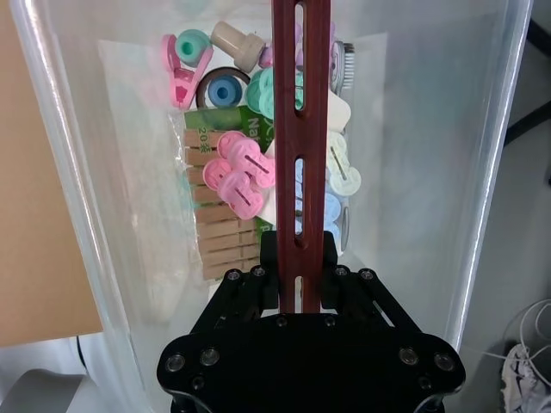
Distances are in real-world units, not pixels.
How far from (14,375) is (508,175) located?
1337mm

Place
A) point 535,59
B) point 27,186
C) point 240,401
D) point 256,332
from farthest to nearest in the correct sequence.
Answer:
point 535,59 → point 27,186 → point 256,332 → point 240,401

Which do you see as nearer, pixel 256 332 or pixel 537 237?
pixel 256 332

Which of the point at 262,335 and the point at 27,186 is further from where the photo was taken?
the point at 27,186

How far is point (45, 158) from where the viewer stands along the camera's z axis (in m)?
0.392

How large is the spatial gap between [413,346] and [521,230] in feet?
4.289

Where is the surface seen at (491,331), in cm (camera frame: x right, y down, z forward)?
(86.1, 49.5, 132.5)

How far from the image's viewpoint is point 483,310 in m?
1.272

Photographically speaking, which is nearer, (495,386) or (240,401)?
(240,401)

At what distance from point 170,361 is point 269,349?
3.3 cm

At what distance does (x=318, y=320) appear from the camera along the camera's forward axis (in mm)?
124

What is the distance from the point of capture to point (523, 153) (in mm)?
1026

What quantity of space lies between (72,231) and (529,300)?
155.3cm

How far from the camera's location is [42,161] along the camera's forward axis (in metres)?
0.392

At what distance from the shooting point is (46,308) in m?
0.447

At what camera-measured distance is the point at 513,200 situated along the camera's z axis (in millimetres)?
1089

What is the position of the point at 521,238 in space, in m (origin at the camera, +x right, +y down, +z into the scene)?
(0.860, 0.111, 1.162)

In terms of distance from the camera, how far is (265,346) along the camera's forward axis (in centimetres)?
11.4

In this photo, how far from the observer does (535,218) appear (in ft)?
3.725

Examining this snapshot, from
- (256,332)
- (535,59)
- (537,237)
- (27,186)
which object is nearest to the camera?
(256,332)

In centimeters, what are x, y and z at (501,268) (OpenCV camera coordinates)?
(81.6, 21.9, 120.0)

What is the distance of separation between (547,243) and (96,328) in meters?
1.420

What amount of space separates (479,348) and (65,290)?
150.2cm
